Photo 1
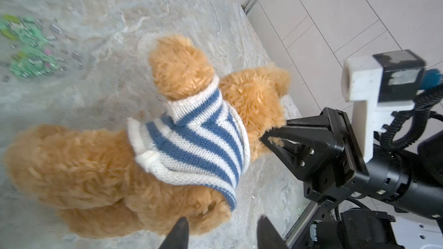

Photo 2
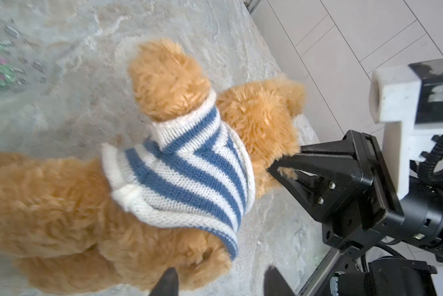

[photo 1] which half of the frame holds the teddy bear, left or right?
Left.

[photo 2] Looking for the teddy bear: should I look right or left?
Left.

